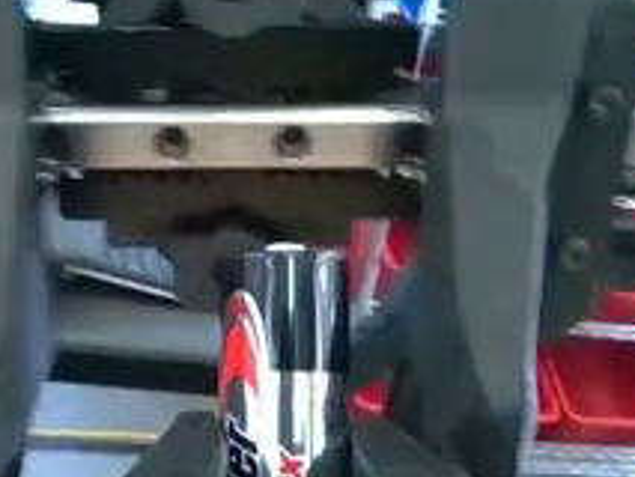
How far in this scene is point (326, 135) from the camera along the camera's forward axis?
0.538ft

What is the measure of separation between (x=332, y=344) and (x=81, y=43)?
8.4 centimetres

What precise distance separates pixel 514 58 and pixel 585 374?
2.586 metres

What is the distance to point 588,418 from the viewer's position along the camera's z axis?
2.503 m

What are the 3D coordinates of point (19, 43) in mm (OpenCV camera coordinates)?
(-43, -28, 136)

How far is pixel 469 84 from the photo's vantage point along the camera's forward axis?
0.459ft

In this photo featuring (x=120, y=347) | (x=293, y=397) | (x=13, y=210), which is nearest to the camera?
(x=293, y=397)

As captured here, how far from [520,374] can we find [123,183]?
0.088 m

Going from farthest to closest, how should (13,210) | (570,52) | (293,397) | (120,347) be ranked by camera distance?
(120,347) > (570,52) > (13,210) > (293,397)

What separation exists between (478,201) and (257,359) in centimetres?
3.9

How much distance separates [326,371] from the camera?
0.100 metres

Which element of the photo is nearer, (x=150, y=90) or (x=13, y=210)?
(x=13, y=210)

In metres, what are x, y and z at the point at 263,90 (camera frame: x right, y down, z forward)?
(-0.010, -0.025, 0.168)

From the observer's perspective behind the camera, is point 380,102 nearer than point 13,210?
No

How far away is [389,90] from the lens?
17.0 cm

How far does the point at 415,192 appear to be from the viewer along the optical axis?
0.575 ft

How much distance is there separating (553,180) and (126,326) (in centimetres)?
81.3

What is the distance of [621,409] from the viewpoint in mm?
2605

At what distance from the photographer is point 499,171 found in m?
0.128

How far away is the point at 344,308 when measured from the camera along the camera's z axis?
10.5cm

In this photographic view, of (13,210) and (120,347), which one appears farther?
(120,347)

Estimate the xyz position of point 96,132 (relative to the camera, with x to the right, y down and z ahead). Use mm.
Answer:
(-37, -18, 158)
